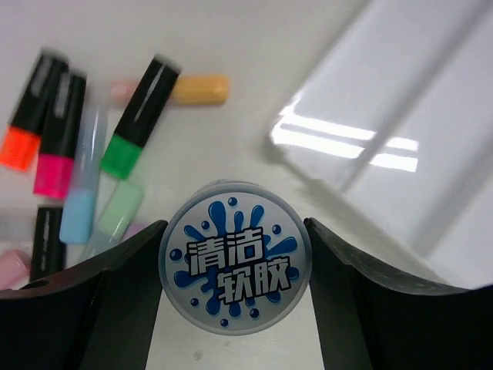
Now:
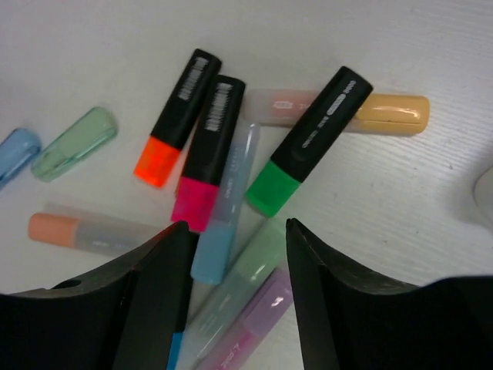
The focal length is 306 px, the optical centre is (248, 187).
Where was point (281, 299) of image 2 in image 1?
hidden
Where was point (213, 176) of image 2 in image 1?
[67, 153]
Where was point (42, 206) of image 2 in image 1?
out of view
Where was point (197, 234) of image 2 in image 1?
[62, 204]
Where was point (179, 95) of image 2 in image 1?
[32, 91]
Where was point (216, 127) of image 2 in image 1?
[62, 113]
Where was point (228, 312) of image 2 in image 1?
hidden
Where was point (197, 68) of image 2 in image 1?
[45, 66]
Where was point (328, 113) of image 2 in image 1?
[148, 94]
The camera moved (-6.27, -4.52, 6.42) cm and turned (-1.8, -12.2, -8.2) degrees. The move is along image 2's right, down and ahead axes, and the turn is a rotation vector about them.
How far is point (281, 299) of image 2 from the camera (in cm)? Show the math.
Same point in image 1: hidden, so can't triangulate
Depth: about 20.2 cm
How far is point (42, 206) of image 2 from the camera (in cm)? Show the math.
Same point in image 1: out of view, so can't triangulate
Depth: about 26.0 cm
